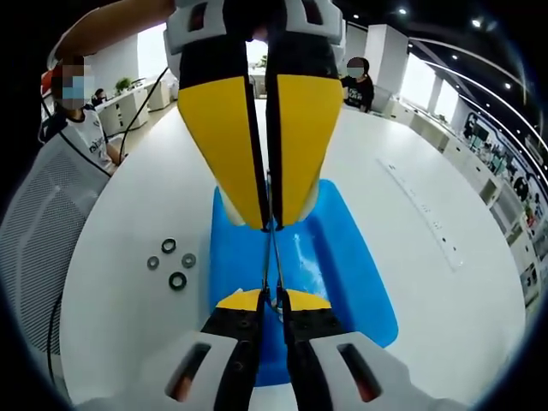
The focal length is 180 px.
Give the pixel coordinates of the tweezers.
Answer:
[279, 263]

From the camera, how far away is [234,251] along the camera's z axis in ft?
0.579

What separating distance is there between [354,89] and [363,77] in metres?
0.202

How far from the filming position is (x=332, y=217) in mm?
179

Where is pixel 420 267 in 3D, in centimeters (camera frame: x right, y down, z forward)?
(19.3, 7.7, 17.5)

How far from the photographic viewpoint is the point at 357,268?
13.6 cm

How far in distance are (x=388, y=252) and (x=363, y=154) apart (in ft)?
0.828

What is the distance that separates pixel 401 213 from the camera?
0.241 m

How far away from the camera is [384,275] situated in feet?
0.556

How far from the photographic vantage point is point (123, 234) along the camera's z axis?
171 mm

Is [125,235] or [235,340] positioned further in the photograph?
[125,235]

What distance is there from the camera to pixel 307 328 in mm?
66

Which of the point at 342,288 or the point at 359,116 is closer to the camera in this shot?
the point at 342,288

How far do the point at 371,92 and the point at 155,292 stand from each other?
91.23 inches

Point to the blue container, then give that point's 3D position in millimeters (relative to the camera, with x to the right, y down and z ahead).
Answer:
(350, 275), at (67, 58, 144)

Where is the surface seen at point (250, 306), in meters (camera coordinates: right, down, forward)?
(-0.013, 0.050, 0.083)

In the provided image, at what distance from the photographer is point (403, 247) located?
0.646ft

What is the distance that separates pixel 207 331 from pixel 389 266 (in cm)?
20.2

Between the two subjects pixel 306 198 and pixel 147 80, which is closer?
pixel 306 198
